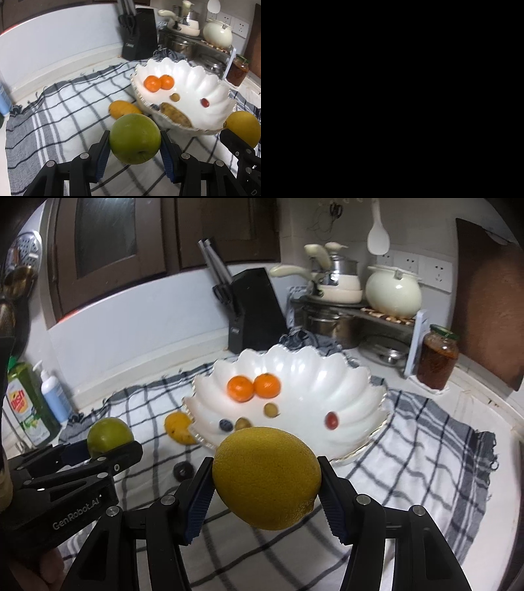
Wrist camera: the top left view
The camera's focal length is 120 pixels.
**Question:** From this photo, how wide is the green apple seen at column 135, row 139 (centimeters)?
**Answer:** 4.5 centimeters

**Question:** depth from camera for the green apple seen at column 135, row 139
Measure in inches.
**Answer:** 3.6 inches

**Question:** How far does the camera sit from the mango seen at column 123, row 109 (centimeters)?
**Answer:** 24.8 centimeters

